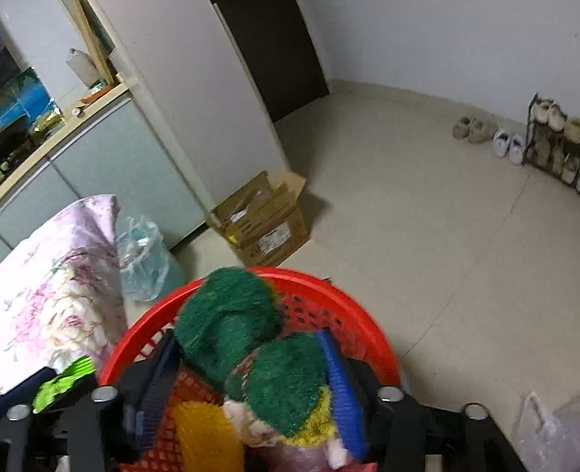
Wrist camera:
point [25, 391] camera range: 0.11 m.
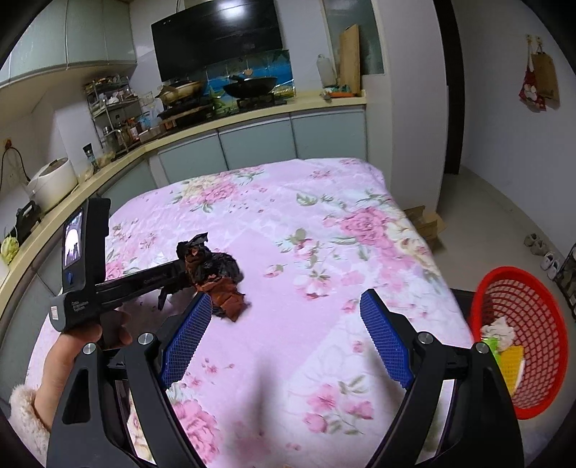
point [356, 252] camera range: 0.24 m.
